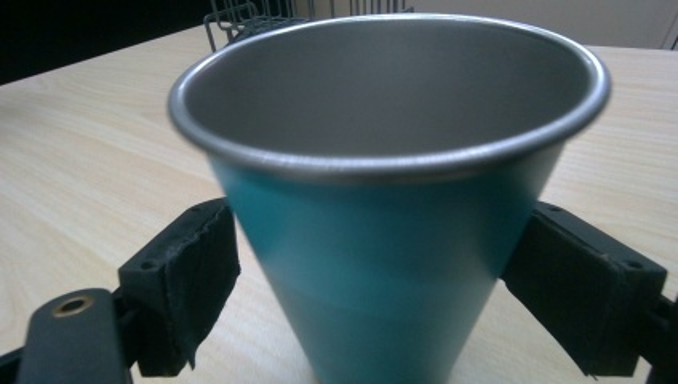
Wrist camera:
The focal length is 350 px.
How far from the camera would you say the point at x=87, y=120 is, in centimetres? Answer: 35.6 cm
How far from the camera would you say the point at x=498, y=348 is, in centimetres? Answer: 14.6 cm
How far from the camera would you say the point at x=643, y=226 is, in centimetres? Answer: 19.3 cm
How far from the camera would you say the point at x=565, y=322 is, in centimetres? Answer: 7.5 cm
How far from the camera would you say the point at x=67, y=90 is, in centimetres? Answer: 43.2 cm
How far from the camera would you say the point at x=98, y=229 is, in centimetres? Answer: 22.2 cm
